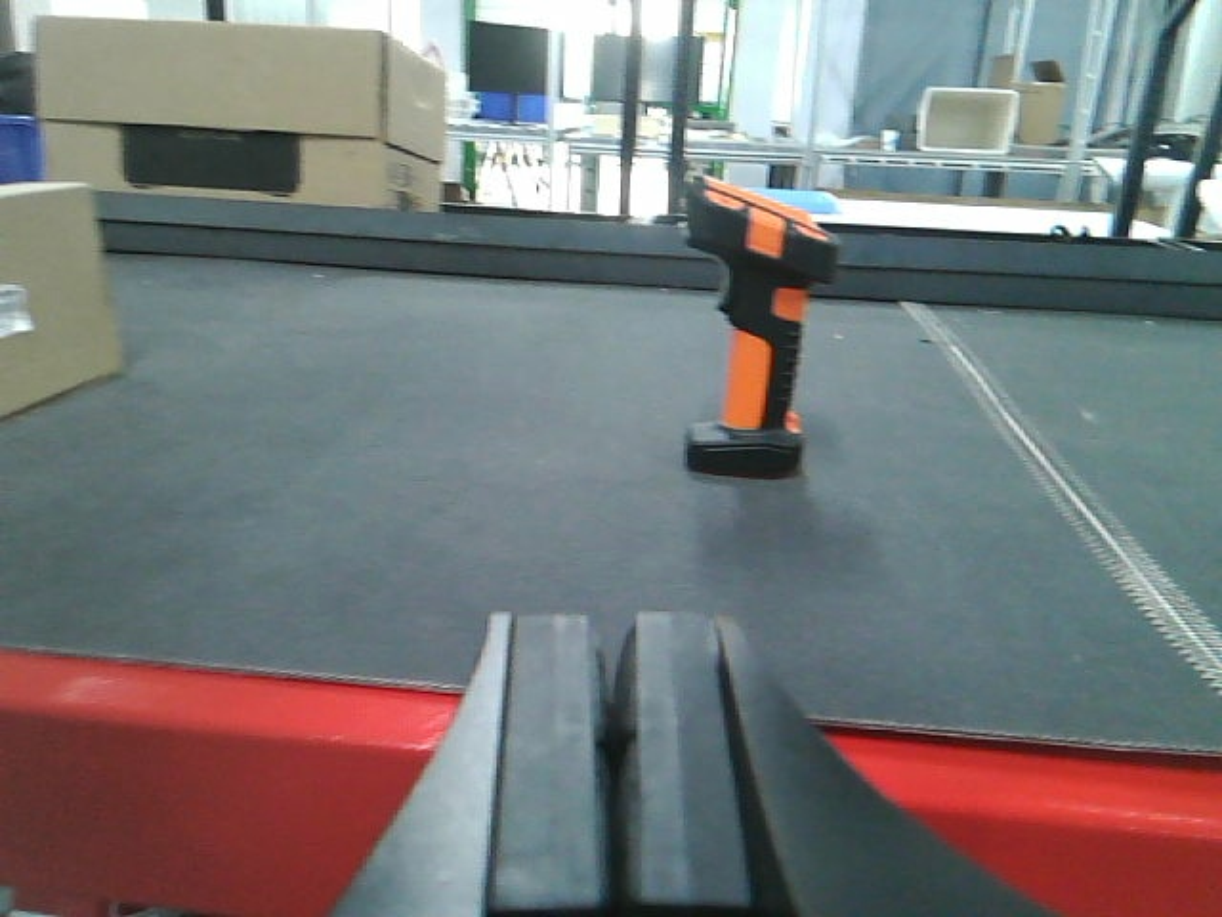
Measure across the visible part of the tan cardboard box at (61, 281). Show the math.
Real size ≈ 14.9 cm
Edge pixels: (61, 184), (61, 392)
Apparent size = 392 − 184 = 208 px
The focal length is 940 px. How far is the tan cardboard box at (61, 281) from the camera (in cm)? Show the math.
Distance = focal length × real size / apparent size = 940 × 14.9 / 208 = 67.3 cm
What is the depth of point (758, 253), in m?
0.546
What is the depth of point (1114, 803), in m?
0.324
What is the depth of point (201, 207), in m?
1.302
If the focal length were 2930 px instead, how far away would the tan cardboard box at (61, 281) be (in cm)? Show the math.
Distance = focal length × real size / apparent size = 2930 × 14.9 / 208 = 209.9 cm
